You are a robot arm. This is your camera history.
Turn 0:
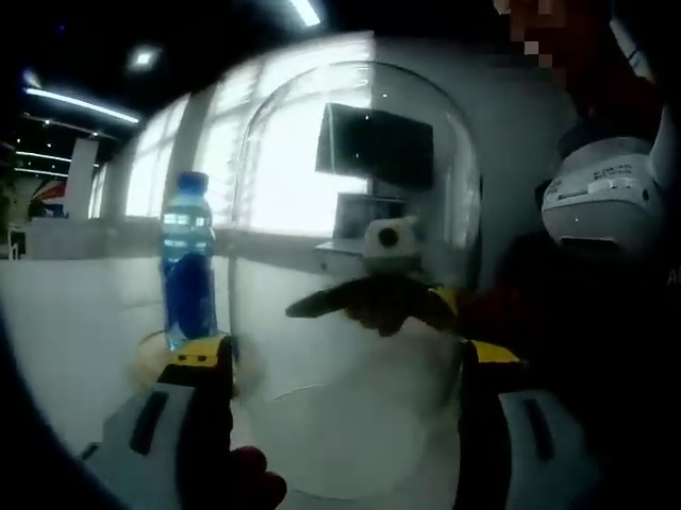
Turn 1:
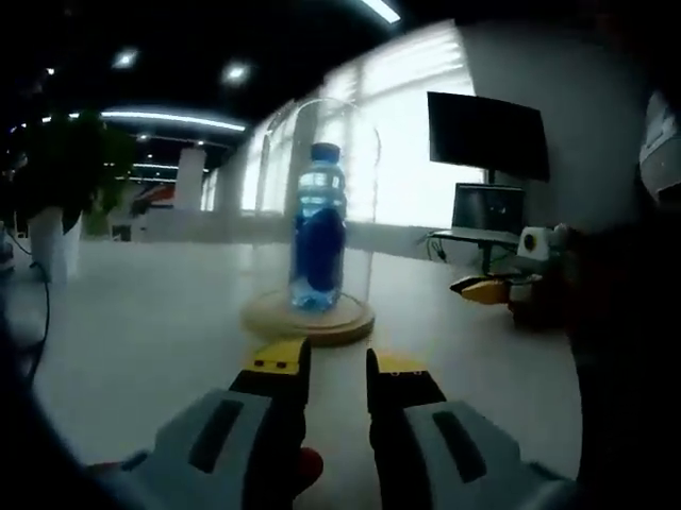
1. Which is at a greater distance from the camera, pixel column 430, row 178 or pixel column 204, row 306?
pixel column 430, row 178
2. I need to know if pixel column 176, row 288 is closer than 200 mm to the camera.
No.
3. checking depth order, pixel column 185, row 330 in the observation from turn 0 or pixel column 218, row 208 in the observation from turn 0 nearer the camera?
pixel column 185, row 330 in the observation from turn 0
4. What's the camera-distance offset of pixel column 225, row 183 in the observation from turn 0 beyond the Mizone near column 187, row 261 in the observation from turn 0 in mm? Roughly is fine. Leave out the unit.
1496
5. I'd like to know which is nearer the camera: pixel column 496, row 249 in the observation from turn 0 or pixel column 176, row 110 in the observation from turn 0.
pixel column 496, row 249 in the observation from turn 0
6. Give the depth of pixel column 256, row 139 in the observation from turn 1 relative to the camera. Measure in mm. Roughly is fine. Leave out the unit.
3611
